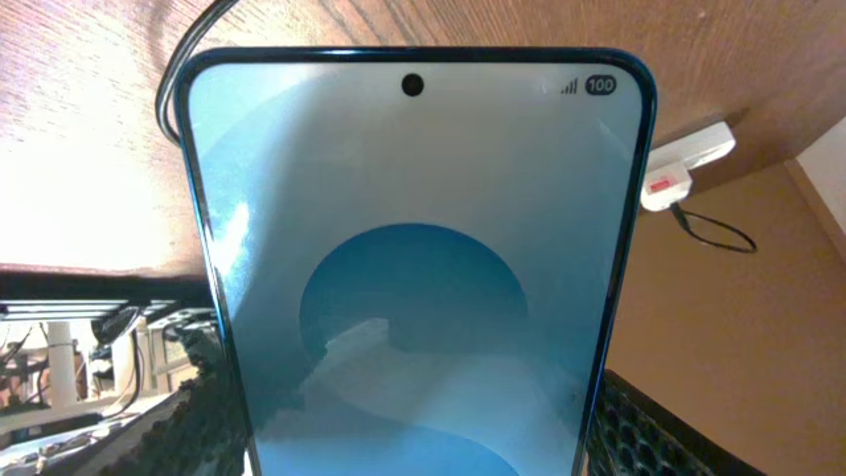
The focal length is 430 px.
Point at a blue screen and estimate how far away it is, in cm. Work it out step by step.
Position in the image: (417, 265)
Edges: (212, 269), (614, 269)
Span in pixels = 614 - 212 = 402 px
True span ≈ 7.4 cm
Depth = focal length · true span / span in pixels = 430 · 7.4 / 402 = 7.9 cm
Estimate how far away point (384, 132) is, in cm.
7.0
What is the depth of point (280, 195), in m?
0.074
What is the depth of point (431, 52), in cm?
6.7
